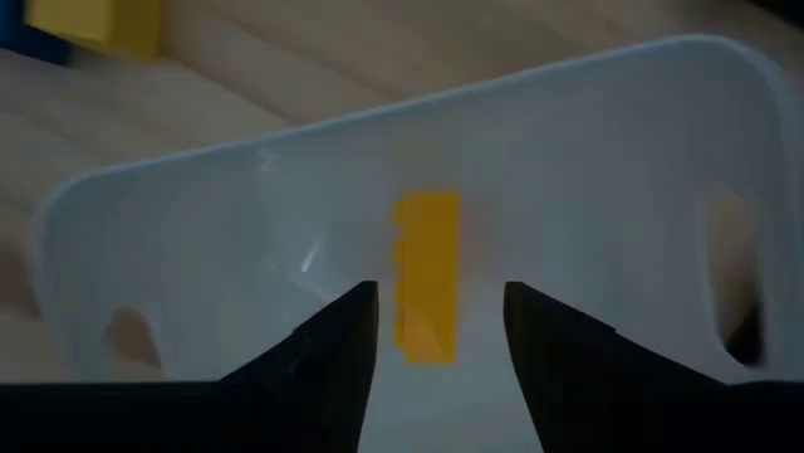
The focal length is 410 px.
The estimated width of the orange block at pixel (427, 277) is 2 cm.
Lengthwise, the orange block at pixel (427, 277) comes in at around 6 cm.
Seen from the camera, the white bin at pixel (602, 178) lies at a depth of 18 cm.
